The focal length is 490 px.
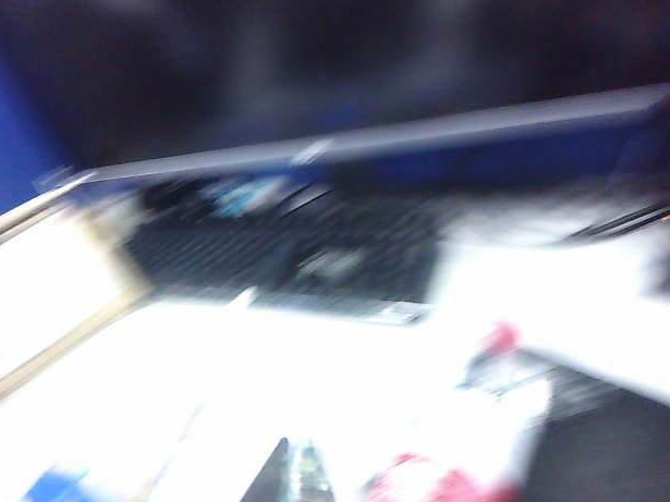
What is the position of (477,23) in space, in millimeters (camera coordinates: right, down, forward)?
(111, -177, 385)

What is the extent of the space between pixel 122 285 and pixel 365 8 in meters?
0.393

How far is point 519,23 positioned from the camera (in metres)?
0.379

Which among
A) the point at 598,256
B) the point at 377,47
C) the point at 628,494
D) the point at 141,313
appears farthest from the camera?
the point at 141,313

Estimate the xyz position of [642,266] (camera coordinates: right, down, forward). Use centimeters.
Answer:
(27.0, 1.3, 43.5)

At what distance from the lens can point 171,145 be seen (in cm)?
52.5

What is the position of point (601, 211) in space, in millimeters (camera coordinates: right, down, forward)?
(273, -40, 506)

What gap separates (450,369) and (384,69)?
0.257 m

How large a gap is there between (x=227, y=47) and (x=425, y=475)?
37.8 centimetres

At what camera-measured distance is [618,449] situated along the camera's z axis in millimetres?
312

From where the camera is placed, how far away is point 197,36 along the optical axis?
44.2 cm

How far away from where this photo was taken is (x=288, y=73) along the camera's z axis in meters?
0.445

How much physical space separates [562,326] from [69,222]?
1.641ft

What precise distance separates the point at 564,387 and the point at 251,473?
0.238 m

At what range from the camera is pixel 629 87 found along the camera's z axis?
386mm

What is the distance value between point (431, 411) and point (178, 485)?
0.200m

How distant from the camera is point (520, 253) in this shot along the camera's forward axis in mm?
490

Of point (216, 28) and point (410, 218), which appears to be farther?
point (410, 218)

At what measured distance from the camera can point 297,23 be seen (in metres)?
0.416

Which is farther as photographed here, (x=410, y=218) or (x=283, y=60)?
(x=410, y=218)

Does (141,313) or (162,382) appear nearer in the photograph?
(162,382)

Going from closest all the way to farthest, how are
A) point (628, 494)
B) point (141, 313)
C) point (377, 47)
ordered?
point (628, 494) → point (377, 47) → point (141, 313)

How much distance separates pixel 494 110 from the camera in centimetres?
42.2
